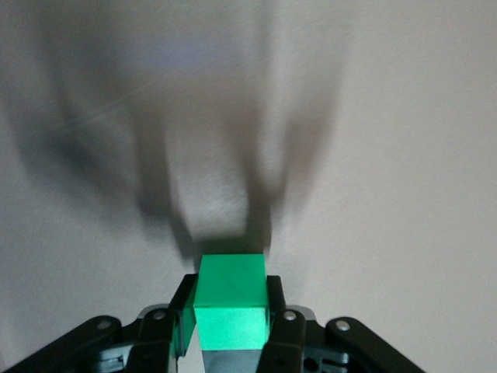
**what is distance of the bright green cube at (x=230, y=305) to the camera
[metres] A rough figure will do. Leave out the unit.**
0.13

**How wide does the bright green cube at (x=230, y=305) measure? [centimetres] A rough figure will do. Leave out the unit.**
3

